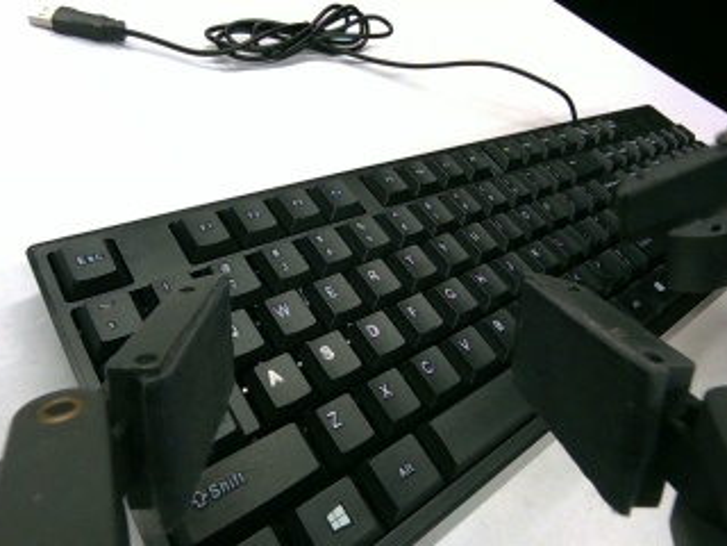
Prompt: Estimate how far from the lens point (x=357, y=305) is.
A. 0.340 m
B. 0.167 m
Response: B. 0.167 m

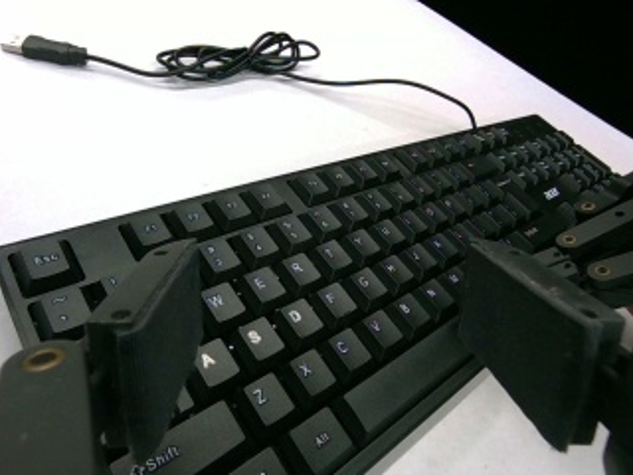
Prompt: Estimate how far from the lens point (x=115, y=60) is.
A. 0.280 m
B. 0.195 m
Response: A. 0.280 m

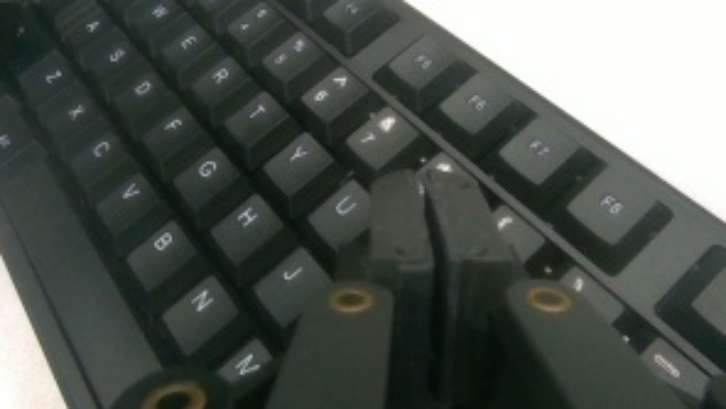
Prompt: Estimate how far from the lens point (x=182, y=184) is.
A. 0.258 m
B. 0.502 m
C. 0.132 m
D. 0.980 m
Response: C. 0.132 m

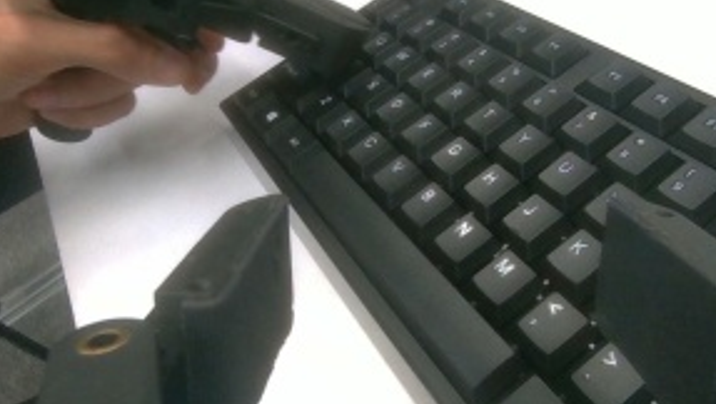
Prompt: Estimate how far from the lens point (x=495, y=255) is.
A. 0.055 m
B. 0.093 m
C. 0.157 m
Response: C. 0.157 m

